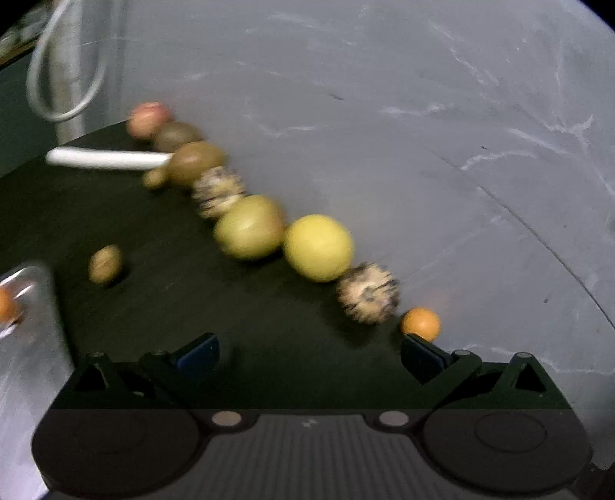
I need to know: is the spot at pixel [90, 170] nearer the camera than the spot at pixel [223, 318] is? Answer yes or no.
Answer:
No
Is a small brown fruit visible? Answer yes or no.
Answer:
Yes
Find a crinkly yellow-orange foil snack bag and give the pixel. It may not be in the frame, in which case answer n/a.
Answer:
n/a
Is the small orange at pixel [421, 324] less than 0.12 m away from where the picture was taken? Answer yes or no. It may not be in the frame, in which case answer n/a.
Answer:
No
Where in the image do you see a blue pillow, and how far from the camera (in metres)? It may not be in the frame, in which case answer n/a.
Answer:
n/a
